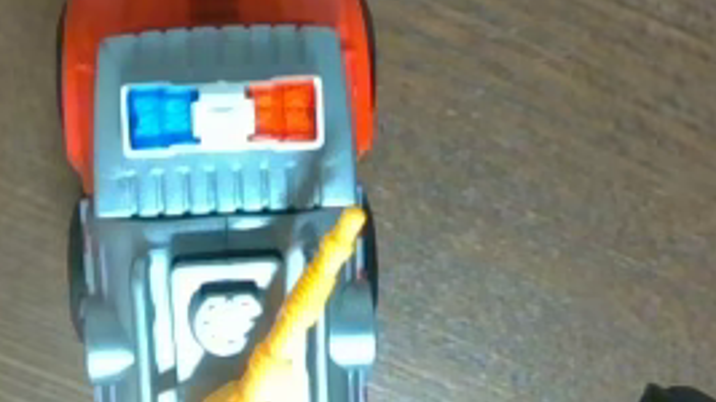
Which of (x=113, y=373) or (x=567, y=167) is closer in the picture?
(x=113, y=373)

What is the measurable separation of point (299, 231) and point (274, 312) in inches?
0.51

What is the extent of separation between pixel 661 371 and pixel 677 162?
5.2 cm

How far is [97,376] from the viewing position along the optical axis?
0.142m

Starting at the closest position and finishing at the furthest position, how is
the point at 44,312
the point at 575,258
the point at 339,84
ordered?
the point at 339,84 → the point at 44,312 → the point at 575,258

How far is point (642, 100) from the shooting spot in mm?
219

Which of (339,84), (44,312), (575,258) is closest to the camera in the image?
(339,84)

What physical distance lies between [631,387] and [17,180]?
15.9 centimetres

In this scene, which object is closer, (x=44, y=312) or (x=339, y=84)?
(x=339, y=84)

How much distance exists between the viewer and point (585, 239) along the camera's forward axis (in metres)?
0.223

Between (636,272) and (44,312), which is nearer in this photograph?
(44,312)

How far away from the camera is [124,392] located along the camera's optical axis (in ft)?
0.460

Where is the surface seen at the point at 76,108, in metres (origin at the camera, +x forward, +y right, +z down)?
(0.149, -0.050, -0.016)

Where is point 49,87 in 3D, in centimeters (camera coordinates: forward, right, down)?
(19.2, -7.1, -2.6)

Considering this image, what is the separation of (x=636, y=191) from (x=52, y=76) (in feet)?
0.467

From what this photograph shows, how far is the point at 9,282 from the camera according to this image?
19.9 centimetres

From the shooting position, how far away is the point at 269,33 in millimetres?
133

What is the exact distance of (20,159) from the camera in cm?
19.4

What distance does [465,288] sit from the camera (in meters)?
0.220

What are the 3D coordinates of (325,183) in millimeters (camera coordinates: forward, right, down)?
(135, -5, -3)

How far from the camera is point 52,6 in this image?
0.618 ft

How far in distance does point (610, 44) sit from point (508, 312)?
0.225 feet
